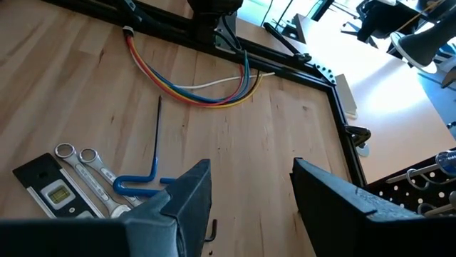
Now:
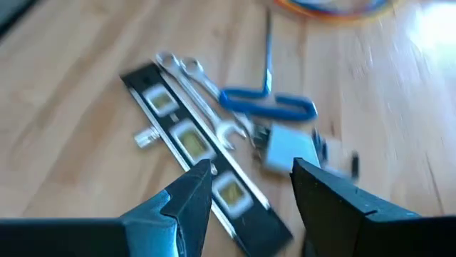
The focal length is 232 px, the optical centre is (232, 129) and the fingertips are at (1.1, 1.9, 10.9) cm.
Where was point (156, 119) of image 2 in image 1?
[53, 212]
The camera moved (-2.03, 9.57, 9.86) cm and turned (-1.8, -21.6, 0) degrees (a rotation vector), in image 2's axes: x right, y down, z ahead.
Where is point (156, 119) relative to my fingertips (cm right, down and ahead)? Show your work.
Same point in image 1: (53, 212)
Lens distortion: small
With the camera's turn undone = (53, 212) rotated by (1.8, 21.6, 0) degrees = (166, 190)
Disparity in y = 190 − 119 = 71 px
Pixels from centre = 190 − 129 = 61 px
Depth = (focal length × move down − pixels from centre × move ahead) ÷ disparity = (232 × 9.57 − 61 × 9.86) ÷ 71 = (2220.24 − 601.46) ÷ 71 = 1618.78 ÷ 71 = 22.8 cm
Right of the camera = (x − centre x) × depth ÷ focal length = (156 − 232) × 22.8 ÷ 232 = -7.5 cm
Down from the camera = (y − centre y) × depth ÷ focal length = (119 − 129) × 22.8 ÷ 232 = -1.0 cm
From the fingertips = (right, down, depth) − fingertips = (-7.5, -1.0, 22.8) − (1.1, 1.9, 10.9) = (-8.6, -2.9, 11.9) cm
Between the fingers? no
